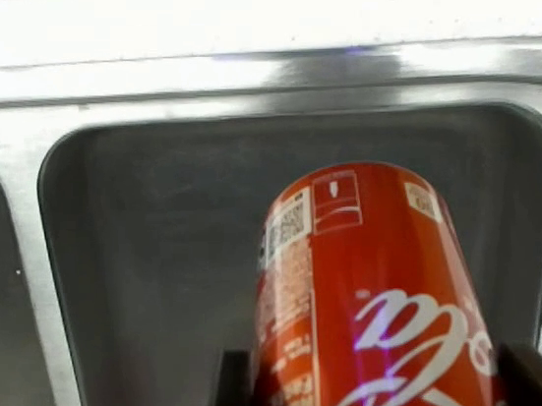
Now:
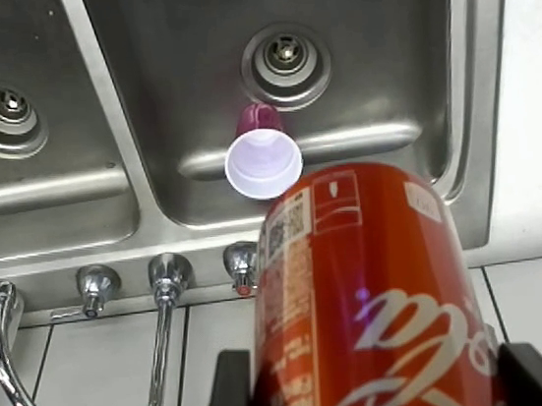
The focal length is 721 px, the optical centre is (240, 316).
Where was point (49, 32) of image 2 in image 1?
[12, 293]
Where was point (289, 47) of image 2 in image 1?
hidden
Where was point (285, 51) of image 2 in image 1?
hidden
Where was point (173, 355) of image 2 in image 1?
out of view
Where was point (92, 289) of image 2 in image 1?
out of view
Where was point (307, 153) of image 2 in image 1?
out of view
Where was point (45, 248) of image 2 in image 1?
out of view
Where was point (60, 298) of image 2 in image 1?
out of view
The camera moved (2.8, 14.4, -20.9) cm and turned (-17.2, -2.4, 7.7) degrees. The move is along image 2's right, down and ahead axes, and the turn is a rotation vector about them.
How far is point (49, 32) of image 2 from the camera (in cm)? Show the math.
Same point in image 1: (12, 293)
Lens distortion: small
With the camera's turn undone = (12, 293) rotated by (17.2, 2.4, -7.7) degrees = (18, 101)
Disparity in y = 101 − 32 = 69 px
Pixels from centre = 101 − 316 = -215 px
Depth = (focal length × move down − pixels from centre × move ahead) / disparity = (721 × 14.4 − (-215) × (-20.9)) / 69 = (10382.4 − 4493.5) / 69 = 5888.9 / 69 = 85.3 cm
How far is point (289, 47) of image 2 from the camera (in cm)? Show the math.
Same point in image 1: hidden, so can't triangulate
Depth ≈ 86.4 cm
